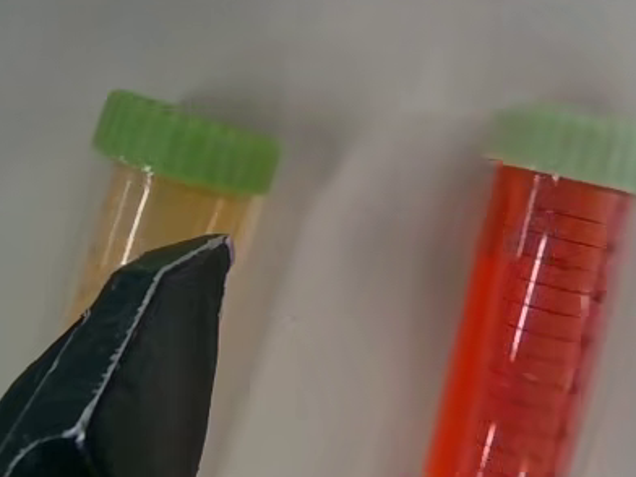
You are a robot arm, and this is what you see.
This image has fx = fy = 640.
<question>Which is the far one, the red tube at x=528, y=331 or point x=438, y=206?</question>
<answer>point x=438, y=206</answer>
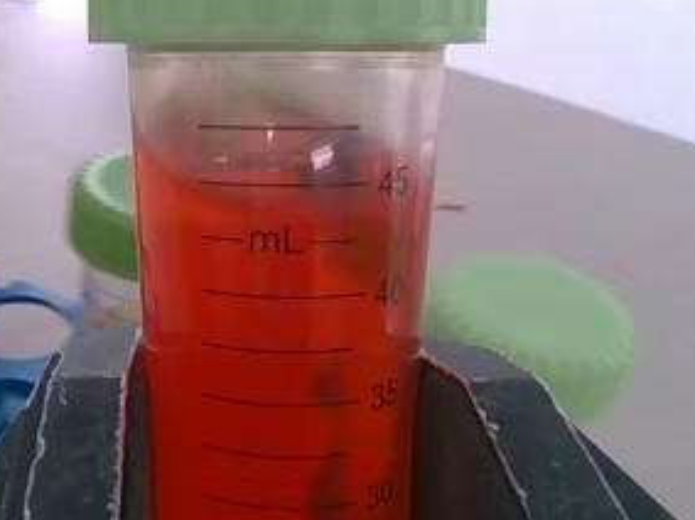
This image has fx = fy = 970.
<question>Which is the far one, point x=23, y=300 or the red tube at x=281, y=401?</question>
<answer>point x=23, y=300</answer>
